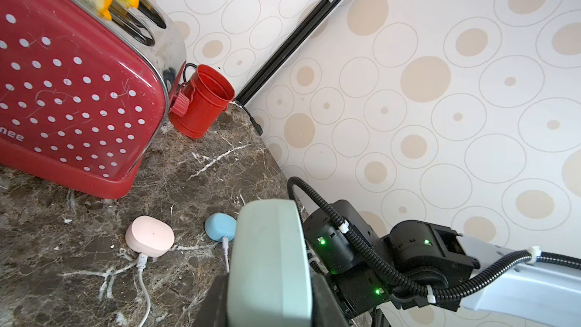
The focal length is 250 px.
Moving the mint headset case seen at x=268, y=272 over to the pink case seen at x=150, y=237 requires a horizontal shift in the frame to the left.
toward the pink case seen at x=150, y=237, the camera-relative depth direction for the mint headset case seen at x=268, y=272: farther
Judged by distance to the camera, the mint headset case seen at x=268, y=272 versus the blue case seen at x=221, y=226 is closer.
